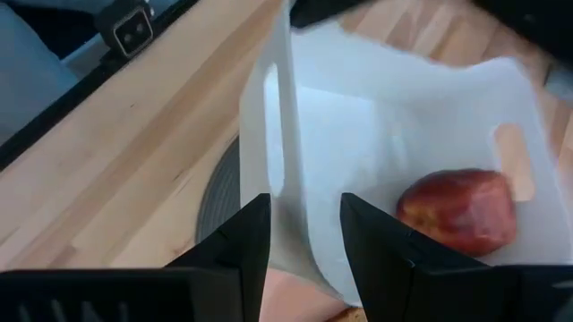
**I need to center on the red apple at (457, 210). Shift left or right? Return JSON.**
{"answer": "right"}

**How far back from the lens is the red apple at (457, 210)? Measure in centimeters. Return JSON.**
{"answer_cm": 20.0}

